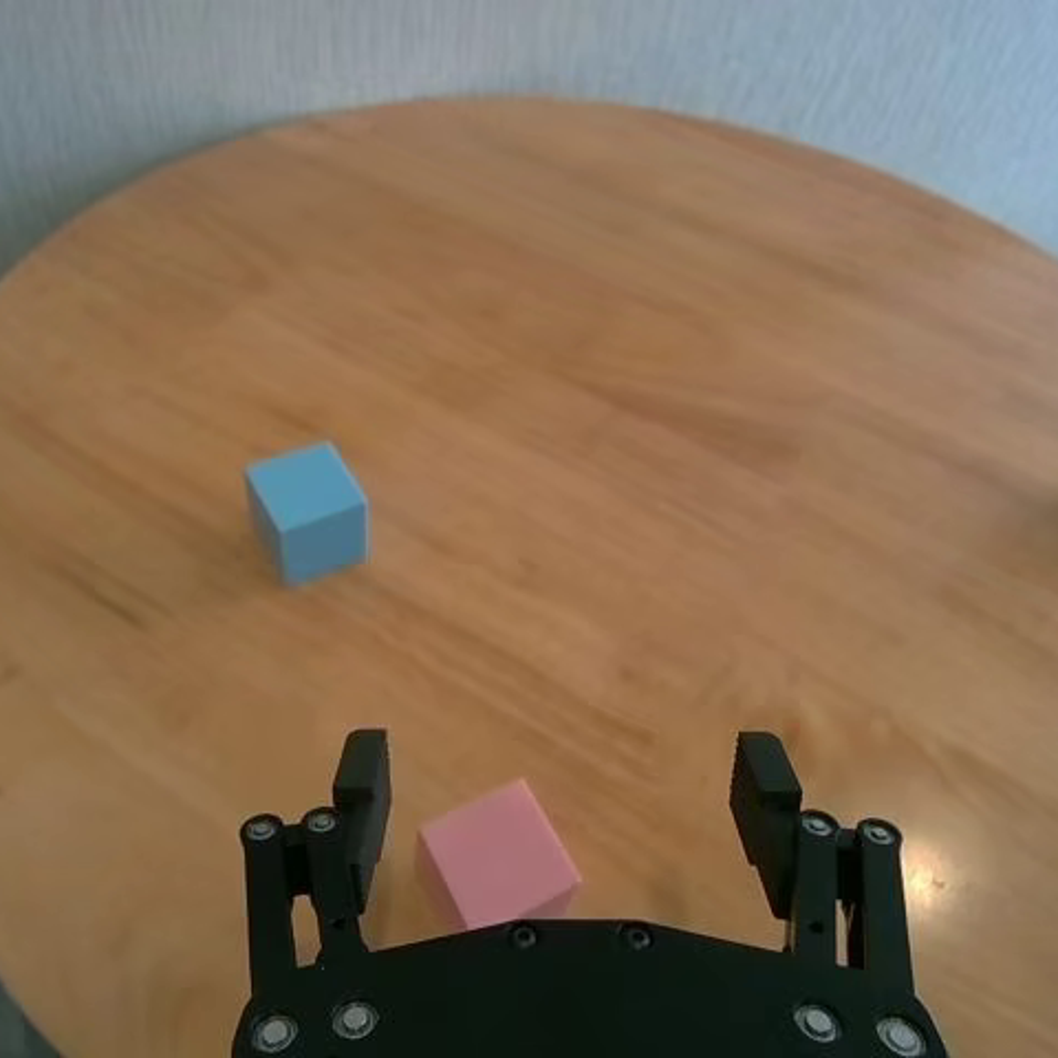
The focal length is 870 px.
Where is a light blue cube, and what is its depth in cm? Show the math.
Pixel: (305, 494)
Endpoints: (288, 455), (332, 570)
Apparent size = sqrt((332 - 288)^2 + (570 - 455)^2) = 123 px
Real size ≈ 4.1 cm
Distance from the camera = focal length * real size / apparent size = 870 * 4.1 / 123 = 29.0 cm
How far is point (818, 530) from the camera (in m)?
0.334
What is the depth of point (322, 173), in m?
0.463
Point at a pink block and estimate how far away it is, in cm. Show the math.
Pixel: (497, 860)
Endpoints: (436, 898), (556, 838)
Apparent size = sqrt((556 - 436)^2 + (898 - 838)^2) = 134 px
Real size ≈ 3.2 cm
Distance from the camera = focal length * real size / apparent size = 870 * 3.2 / 134 = 20.8 cm
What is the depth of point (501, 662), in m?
0.278
